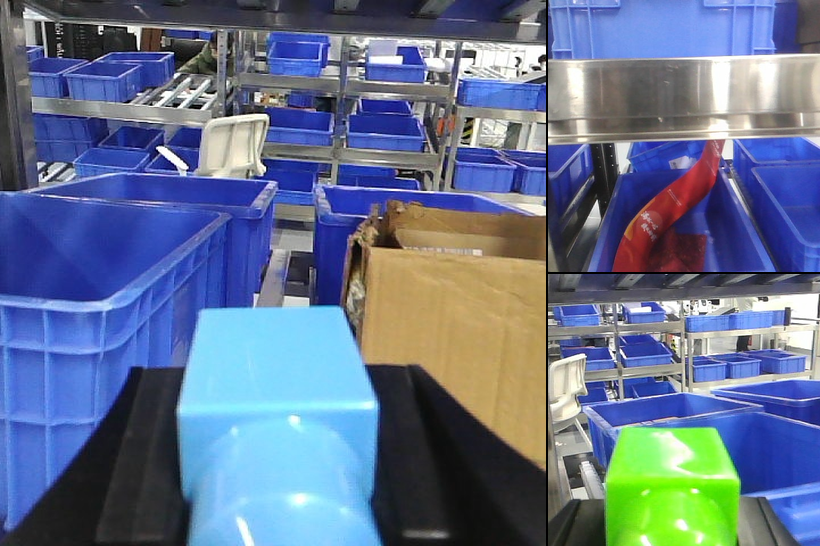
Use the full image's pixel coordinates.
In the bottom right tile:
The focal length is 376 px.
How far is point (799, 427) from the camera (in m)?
0.64
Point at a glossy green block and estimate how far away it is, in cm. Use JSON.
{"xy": [672, 516], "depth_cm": 7.9}
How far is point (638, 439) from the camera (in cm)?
10.5
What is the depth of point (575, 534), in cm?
9.6
